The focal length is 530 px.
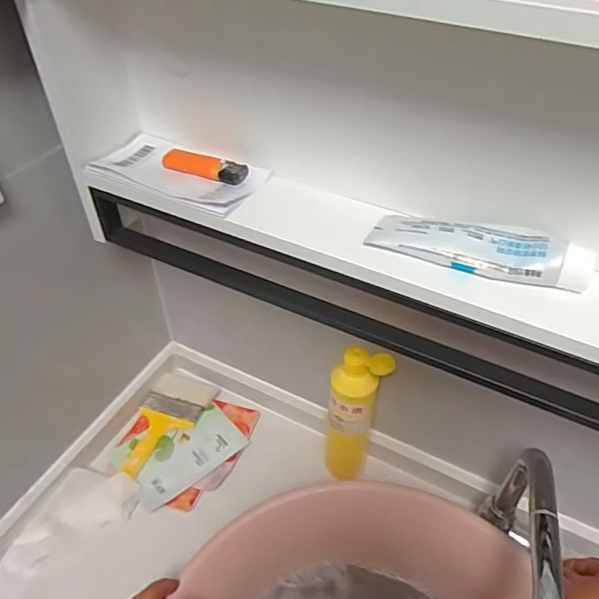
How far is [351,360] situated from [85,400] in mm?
382

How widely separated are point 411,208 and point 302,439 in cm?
37.7

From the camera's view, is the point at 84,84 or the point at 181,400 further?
the point at 181,400

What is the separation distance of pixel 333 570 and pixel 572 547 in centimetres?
28.9

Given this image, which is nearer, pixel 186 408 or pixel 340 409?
pixel 340 409

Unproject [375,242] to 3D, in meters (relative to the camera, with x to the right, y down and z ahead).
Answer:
(0.061, -0.046, 0.421)

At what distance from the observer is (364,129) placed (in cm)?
63.9

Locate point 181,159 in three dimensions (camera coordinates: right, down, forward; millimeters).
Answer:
(-113, -135, 511)

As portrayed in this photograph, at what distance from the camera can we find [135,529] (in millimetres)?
668

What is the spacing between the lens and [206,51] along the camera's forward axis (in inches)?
21.40

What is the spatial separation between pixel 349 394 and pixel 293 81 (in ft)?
1.180

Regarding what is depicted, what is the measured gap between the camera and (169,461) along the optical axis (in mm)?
725

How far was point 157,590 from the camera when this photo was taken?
0.539 metres

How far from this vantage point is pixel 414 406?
70.1 cm

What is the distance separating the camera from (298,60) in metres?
0.583

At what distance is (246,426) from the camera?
29.88 inches

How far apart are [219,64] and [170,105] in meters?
0.067

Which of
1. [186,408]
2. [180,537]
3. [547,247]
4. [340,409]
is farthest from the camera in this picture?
[186,408]

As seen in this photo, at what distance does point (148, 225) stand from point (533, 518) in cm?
52.9

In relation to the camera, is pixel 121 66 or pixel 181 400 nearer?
pixel 121 66

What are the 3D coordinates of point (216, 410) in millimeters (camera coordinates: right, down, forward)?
(-121, 162, 777)

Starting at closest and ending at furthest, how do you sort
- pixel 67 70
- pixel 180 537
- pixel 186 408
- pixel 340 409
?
pixel 67 70
pixel 340 409
pixel 180 537
pixel 186 408

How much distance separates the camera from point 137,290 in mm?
725
